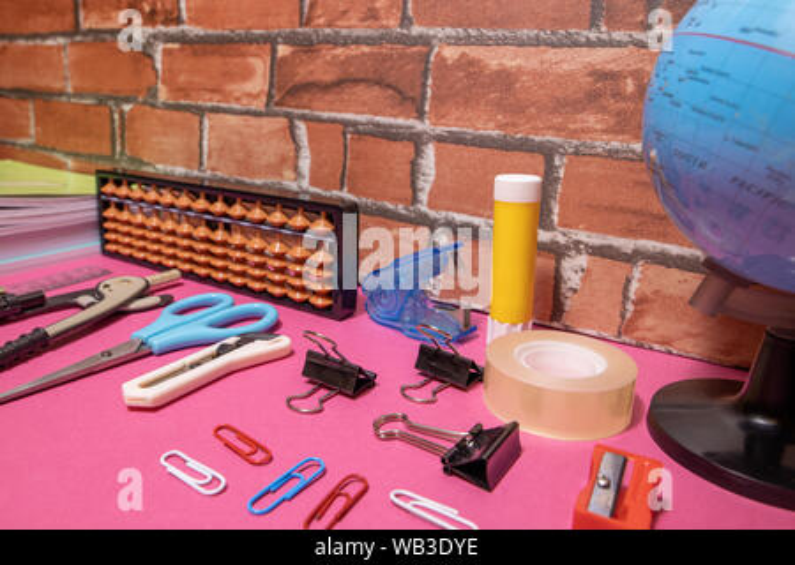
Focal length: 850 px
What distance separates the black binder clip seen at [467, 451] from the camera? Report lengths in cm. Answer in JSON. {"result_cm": 31.3}
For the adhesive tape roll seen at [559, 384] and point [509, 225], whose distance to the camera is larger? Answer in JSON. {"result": "point [509, 225]"}
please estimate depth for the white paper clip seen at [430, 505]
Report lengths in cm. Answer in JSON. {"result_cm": 29.5}
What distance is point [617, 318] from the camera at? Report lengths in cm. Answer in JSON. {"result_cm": 43.0}
